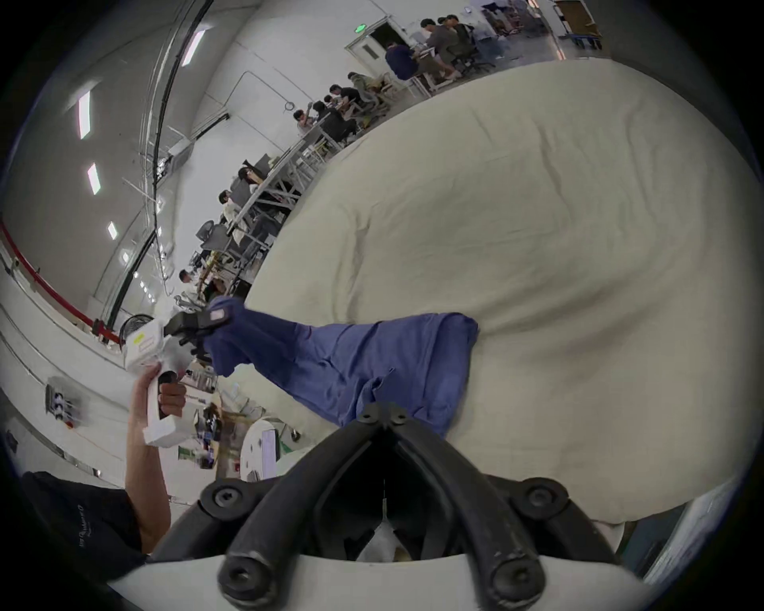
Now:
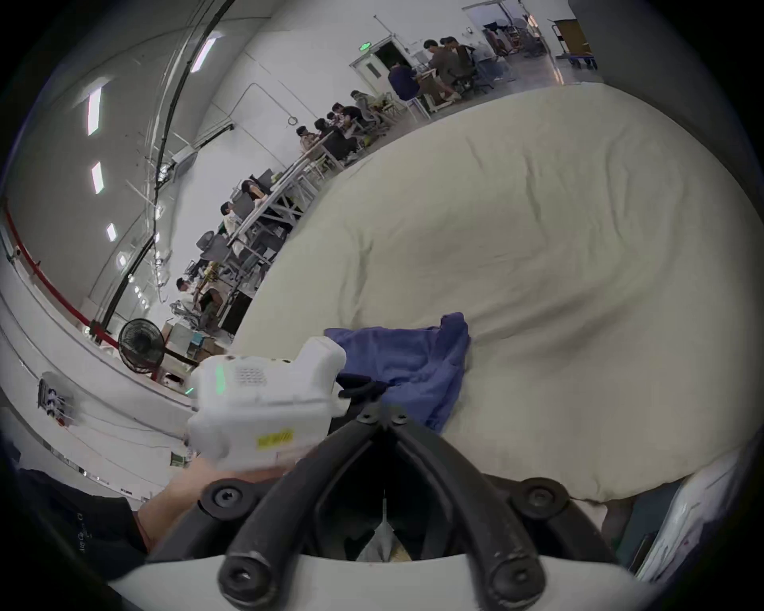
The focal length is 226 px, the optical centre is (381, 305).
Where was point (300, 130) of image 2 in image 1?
[297, 114]
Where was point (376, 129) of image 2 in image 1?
[375, 110]
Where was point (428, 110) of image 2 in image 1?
[429, 89]
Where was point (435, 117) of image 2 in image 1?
[436, 94]
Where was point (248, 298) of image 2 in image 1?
[249, 286]
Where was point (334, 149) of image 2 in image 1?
[333, 131]
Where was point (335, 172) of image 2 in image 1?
[334, 153]
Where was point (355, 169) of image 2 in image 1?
[353, 148]
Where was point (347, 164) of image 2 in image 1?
[346, 145]
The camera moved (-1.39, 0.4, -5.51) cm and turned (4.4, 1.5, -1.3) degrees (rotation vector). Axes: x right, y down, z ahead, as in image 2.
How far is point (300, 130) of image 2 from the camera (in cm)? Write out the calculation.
In image 1: (297, 114)
Lens distortion: too large to triangulate
Depth ≈ 370.4 cm
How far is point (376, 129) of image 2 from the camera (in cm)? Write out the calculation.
In image 1: (375, 110)
Lens distortion: too large to triangulate
Depth ≈ 384.2 cm
